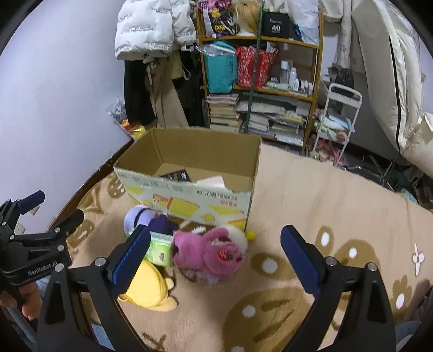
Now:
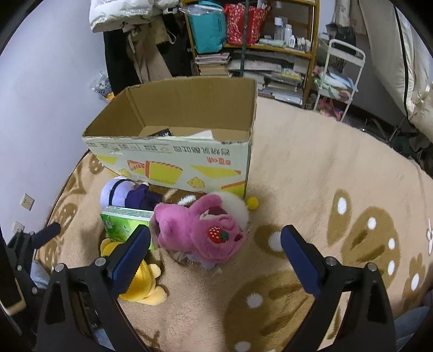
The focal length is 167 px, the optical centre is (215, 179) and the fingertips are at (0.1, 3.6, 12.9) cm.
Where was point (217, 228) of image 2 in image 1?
[225, 250]
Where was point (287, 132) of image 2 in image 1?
[284, 179]
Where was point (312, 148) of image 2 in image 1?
[304, 192]
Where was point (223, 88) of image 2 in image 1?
[233, 142]
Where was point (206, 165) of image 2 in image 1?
[218, 205]
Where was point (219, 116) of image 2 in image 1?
[228, 163]
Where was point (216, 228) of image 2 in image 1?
[224, 250]
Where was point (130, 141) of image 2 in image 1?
[162, 181]
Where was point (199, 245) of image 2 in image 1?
[210, 263]
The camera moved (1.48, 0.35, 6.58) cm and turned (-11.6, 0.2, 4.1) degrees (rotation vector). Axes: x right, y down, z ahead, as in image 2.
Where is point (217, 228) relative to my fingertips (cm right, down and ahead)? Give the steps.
Match in image 1: (225, 250)
Lens distortion: too large to triangulate
Depth by eye: about 15.4 cm
Right of the camera = (x - centre x) * depth / focal length = (217 - 215) * 15.4 / 167 = 0.2 cm
Down from the camera = (y - centre y) * depth / focal length = (228 - 179) * 15.4 / 167 = 4.5 cm
From the fingertips = (right, down, depth) - fingertips = (0.2, 4.5, 15.4) - (0.1, 3.6, 12.9) = (0.1, 0.9, 2.5) cm
Between the fingers? no
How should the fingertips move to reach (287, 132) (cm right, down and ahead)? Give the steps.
Match in image 1: (284, 179)
Lens distortion: small
Without the rotation = (284, 179) rotated by (11.6, -0.2, -4.1) degrees = (284, 140)
Parallax in y = 140 - 132 = 8 px, too small to triangulate
Depth by eye: about 30.0 cm
Right of the camera: about 14.3 cm
Down from the camera: about -9.3 cm
From the fingertips = (right, down, depth) - fingertips = (14.3, -9.3, 30.0) - (0.1, 3.6, 12.9) = (14.2, -12.9, 17.1) cm
Between the fingers? no
